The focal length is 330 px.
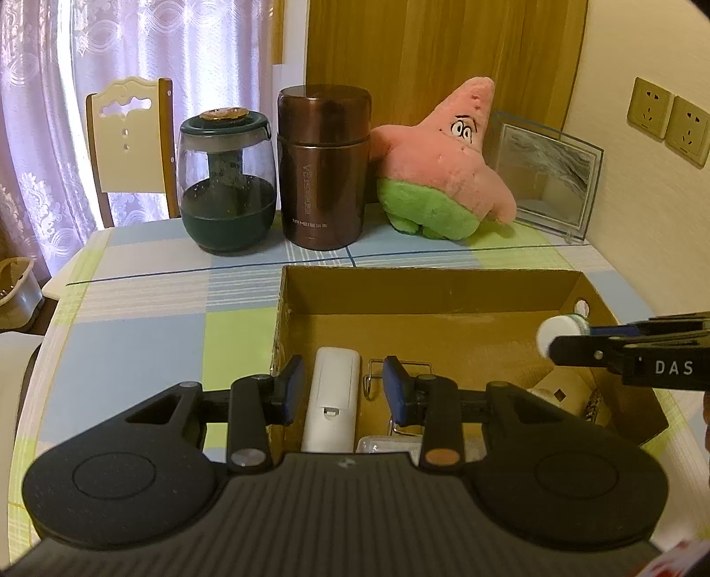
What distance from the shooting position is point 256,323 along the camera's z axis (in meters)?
0.317

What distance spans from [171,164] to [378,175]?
771mm

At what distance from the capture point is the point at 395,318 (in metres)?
0.331

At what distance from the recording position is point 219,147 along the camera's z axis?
312mm

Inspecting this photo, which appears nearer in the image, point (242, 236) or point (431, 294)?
point (431, 294)

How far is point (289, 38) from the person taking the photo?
0.478 meters

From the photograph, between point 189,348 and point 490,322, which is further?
point 490,322

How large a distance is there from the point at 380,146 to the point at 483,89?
172 millimetres

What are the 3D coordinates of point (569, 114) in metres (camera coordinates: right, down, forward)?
(0.437, -0.328, 0.476)

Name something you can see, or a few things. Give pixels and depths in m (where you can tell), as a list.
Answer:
- brown flask [323,168]: 0.353 m
- chair [129,132]: 0.793 m
- pink star plush [448,160]: 0.368 m
- open cardboard box [425,289]: 0.315 m
- white remote [333,404]: 0.239 m
- glass teapot [226,182]

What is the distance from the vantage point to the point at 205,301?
33.1 cm

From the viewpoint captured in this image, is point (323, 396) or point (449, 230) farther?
point (449, 230)

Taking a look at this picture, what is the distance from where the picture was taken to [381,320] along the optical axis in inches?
12.91

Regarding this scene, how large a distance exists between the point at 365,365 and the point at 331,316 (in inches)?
2.53

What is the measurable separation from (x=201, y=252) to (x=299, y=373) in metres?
0.315

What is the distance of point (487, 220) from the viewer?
49.4 cm

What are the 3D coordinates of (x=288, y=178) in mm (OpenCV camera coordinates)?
(-67, -120, 369)

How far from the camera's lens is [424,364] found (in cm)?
29.1
